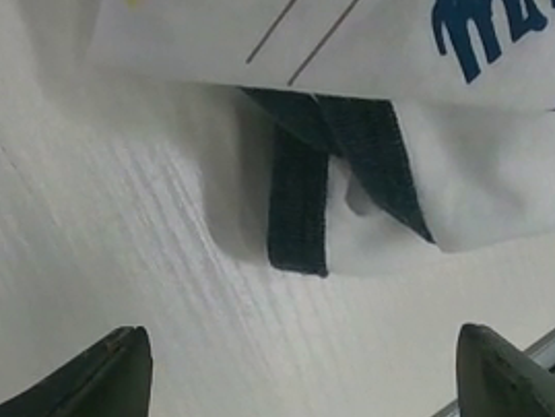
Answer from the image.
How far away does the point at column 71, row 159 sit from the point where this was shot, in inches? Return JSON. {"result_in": 7.8}
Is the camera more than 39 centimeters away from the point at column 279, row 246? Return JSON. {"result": false}
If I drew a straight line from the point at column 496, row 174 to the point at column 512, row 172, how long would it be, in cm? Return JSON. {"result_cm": 0.4}
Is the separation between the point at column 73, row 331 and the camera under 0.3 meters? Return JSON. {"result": true}
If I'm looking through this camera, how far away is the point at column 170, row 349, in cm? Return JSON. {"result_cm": 21.3}
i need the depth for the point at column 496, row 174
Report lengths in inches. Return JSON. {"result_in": 7.0}
